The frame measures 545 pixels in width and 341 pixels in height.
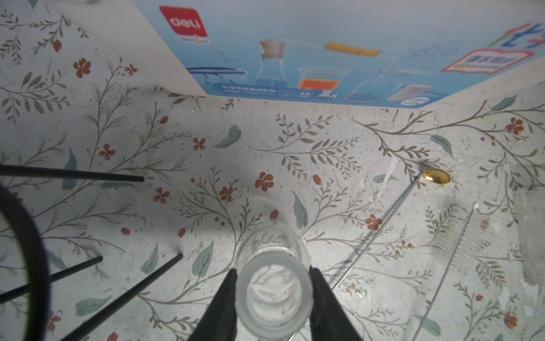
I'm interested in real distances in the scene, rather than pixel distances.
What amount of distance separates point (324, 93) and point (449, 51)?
0.070 meters

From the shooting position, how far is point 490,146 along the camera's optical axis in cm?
18.0

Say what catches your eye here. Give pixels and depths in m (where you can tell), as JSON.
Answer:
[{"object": "counter", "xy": [294, 165], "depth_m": 0.175}, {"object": "glass flask", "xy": [274, 295]}]

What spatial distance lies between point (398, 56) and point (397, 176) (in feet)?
0.376

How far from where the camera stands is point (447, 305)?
0.553 ft

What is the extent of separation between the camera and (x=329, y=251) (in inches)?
6.70

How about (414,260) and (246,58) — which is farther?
(414,260)

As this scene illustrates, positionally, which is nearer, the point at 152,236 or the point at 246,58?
the point at 246,58

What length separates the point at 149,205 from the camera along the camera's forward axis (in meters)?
0.170

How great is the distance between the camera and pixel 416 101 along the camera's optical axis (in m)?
0.147

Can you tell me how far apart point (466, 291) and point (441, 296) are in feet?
0.076

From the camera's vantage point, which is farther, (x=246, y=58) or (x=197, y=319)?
(x=197, y=319)

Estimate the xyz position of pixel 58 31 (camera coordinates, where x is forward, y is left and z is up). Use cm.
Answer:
(18.0, 20.1, 12.2)

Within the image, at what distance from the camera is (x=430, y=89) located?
0.413 ft

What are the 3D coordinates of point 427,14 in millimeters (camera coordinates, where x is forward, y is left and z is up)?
(67, -54, 51)

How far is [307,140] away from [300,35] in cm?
10.2

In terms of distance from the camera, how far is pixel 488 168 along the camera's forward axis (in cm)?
17.8

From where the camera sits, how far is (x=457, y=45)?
8.2 centimetres
